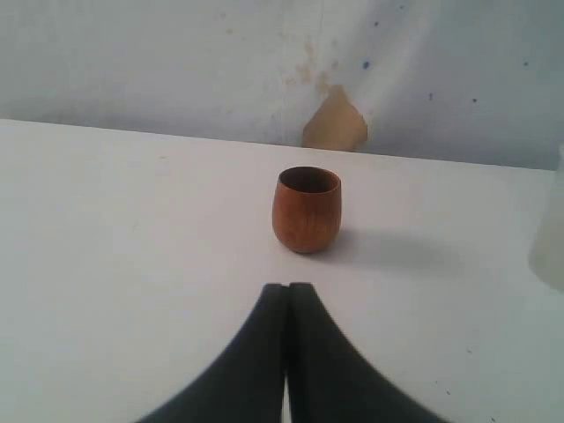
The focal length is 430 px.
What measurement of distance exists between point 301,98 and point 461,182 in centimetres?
28.4

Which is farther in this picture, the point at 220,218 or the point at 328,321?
the point at 220,218

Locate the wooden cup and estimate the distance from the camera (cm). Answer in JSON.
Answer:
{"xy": [306, 210], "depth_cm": 42.3}

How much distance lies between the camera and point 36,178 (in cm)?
58.0

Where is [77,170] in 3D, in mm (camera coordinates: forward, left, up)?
(610, 283, 30)

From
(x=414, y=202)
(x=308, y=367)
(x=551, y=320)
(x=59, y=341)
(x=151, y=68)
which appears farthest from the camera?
(x=151, y=68)

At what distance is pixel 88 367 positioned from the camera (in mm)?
320

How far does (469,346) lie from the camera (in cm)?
35.8

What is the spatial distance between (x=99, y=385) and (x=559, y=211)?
16.79 inches

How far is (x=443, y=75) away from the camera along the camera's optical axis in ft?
2.23

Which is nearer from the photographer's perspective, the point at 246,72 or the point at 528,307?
the point at 528,307

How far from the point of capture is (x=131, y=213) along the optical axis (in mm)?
514

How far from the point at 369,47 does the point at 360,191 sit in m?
0.23

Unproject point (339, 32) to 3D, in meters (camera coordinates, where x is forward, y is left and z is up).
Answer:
(0.667, -0.091, 0.245)

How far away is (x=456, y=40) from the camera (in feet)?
2.14

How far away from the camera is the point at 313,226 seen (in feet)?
1.41

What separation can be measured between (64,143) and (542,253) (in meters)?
0.67

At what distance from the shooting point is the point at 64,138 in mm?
711
